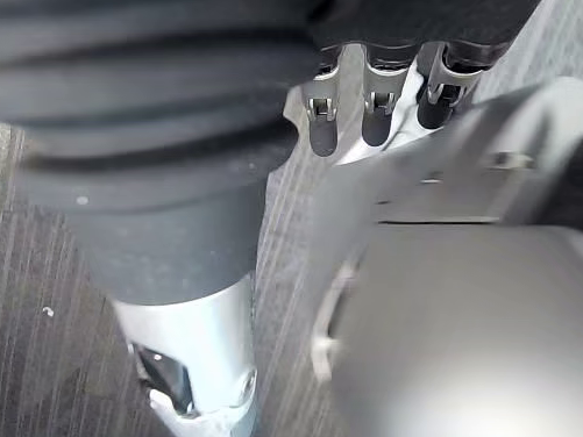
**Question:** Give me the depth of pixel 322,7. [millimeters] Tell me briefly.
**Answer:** Pixel 322,7 lies at roughly 81 mm from the camera.

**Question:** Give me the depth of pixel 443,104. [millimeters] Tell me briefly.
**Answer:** Pixel 443,104 lies at roughly 195 mm from the camera.

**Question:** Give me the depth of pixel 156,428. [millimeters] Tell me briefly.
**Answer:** Pixel 156,428 lies at roughly 717 mm from the camera.

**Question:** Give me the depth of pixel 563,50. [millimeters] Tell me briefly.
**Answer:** Pixel 563,50 lies at roughly 573 mm from the camera.

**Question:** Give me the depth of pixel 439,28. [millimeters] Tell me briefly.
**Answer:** Pixel 439,28 lies at roughly 94 mm from the camera.

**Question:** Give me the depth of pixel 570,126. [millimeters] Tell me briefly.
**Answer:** Pixel 570,126 lies at roughly 118 mm from the camera.

